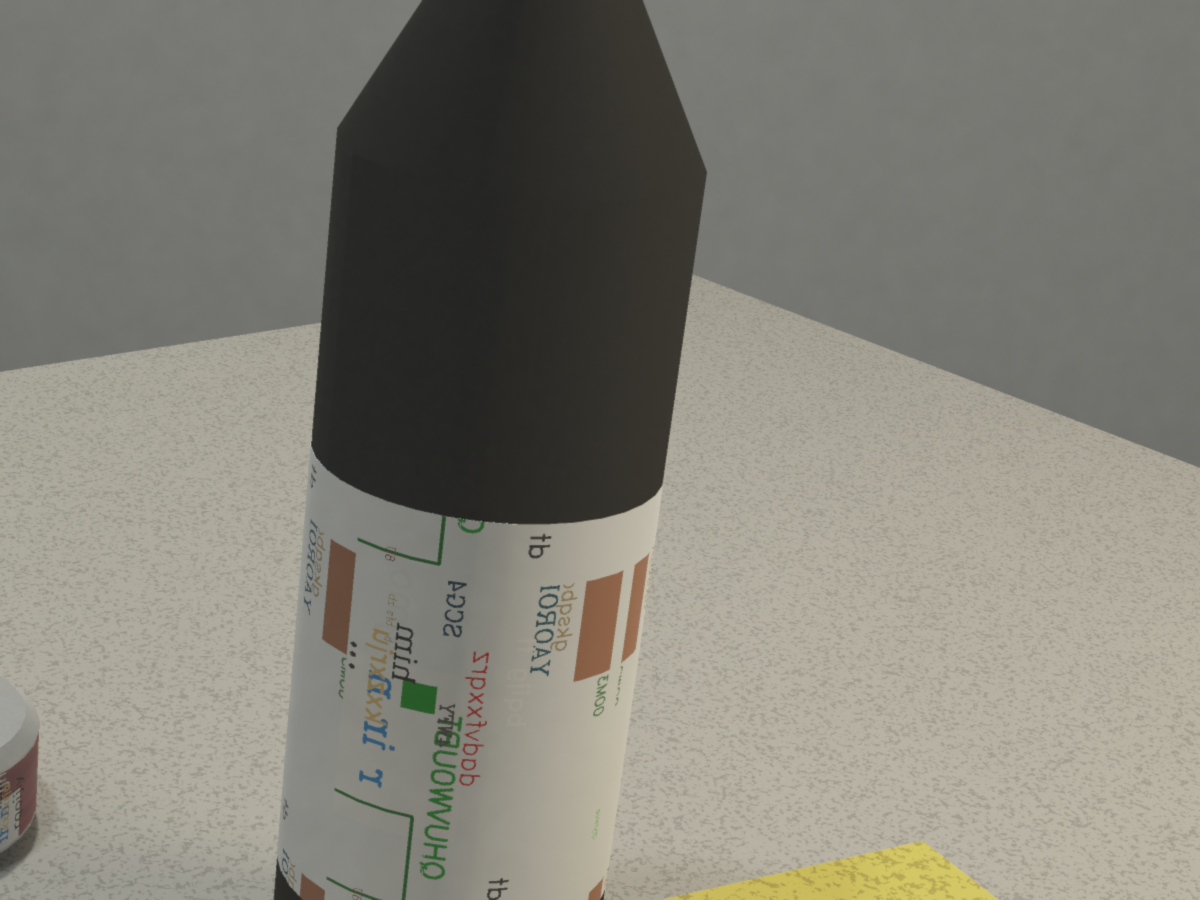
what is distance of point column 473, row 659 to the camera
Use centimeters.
approx. 51.9 centimetres
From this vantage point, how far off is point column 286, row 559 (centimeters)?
approx. 85.5 centimetres
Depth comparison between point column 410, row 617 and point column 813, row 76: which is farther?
point column 813, row 76
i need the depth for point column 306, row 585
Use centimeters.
approx. 54.3 centimetres
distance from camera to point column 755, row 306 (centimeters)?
approx. 126.9 centimetres
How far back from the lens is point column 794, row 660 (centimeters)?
approx. 82.6 centimetres
